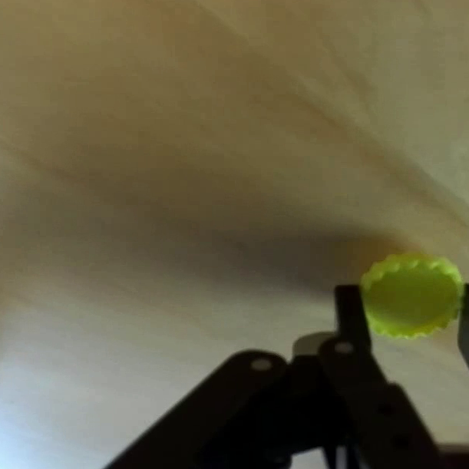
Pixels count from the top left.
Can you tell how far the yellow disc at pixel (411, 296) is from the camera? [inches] That's 6.3 inches.
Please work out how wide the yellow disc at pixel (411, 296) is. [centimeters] That'd be about 3.0 centimeters.
